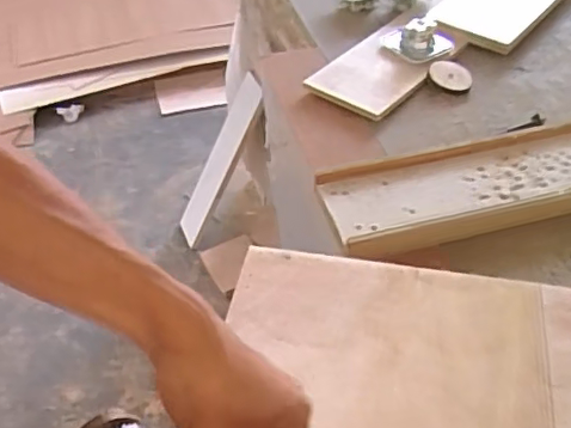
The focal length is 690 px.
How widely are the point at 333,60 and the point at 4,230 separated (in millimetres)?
607

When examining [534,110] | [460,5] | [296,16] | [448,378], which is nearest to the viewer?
[448,378]

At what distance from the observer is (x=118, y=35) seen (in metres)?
2.327

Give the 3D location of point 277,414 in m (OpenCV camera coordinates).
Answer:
(-0.005, 0.119, 0.419)

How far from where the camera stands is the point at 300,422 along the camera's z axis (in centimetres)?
42.5

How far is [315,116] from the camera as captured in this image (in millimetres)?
853

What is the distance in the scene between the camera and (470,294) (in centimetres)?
60.5

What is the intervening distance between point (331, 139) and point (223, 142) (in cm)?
87.7

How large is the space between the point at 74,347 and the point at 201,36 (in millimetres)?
1130

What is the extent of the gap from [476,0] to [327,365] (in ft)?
2.139

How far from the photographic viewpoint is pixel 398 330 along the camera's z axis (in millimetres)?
587

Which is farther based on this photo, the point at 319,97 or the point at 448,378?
the point at 319,97

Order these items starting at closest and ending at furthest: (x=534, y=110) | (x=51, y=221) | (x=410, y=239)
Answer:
(x=51, y=221), (x=410, y=239), (x=534, y=110)

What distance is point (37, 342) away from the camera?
5.147 feet

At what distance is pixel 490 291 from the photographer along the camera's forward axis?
60.6 centimetres

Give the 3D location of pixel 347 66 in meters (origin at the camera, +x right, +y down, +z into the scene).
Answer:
(0.081, -0.194, 0.889)

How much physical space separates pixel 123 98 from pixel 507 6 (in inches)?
60.45

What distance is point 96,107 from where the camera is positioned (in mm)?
2200

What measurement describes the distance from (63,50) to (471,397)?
215.6 centimetres

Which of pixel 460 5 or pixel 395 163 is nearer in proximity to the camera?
pixel 395 163

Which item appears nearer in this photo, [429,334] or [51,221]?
[51,221]

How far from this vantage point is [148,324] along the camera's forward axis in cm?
40.9

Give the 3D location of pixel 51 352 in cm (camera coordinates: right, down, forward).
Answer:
(-51.7, 30.4, 154.4)
